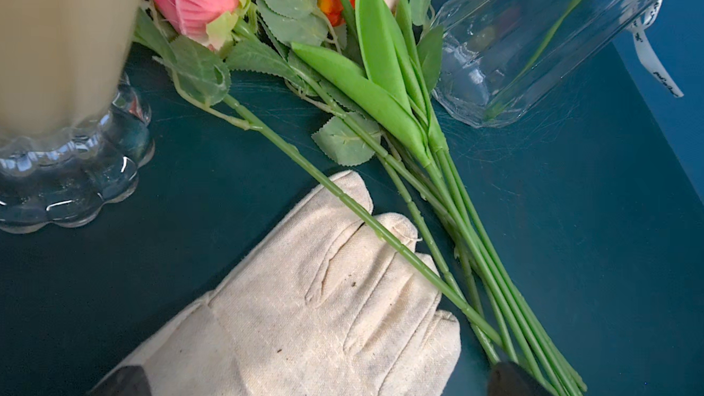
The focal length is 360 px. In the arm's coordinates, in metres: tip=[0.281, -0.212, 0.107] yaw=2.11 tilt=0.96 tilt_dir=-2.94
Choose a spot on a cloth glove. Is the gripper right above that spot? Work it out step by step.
Cloth glove: at (304, 361)
Going straight down, the gripper lands at: (240, 348)
Offset right in the image ≈ 0.034 m
Offset up in the image ≈ -0.006 m
Image right, in the arm's axes = (cos(yaw), sin(yaw)) = (cos(2.11), sin(2.11)) = (-0.513, 0.858)
Image up, in the arm's axes = (-sin(yaw), cos(yaw)) = (-0.858, -0.513)
Move = offset right × image right + offset up × image up = 0.034 × (-0.513, 0.858) + (-0.006) × (-0.858, -0.513) = (-0.012, 0.032) m
Goal = tip + move = (0.281, -0.212) + (-0.012, 0.032) = (0.269, -0.180) m
Distance to move = √((-0.012)² + 0.032²) = 0.034 m
Lined up (within 0.02 m)? 0.034 ≥ 0.02, so no
